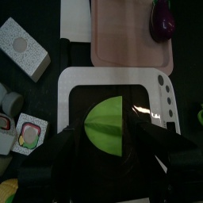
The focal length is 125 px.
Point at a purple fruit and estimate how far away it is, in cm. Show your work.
Pixel: (162, 20)
Endpoints: (150, 21), (173, 21)
Apparent size = 173 − 150 = 23 px
True size ≈ 3.6 cm
Depth = focal length × true size ÷ apparent size = 125 × 3.6 ÷ 23 = 19.6 cm
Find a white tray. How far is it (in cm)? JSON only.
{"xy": [73, 79], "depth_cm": 16.2}
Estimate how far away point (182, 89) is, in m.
0.22
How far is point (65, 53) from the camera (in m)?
0.19
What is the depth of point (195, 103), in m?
0.22
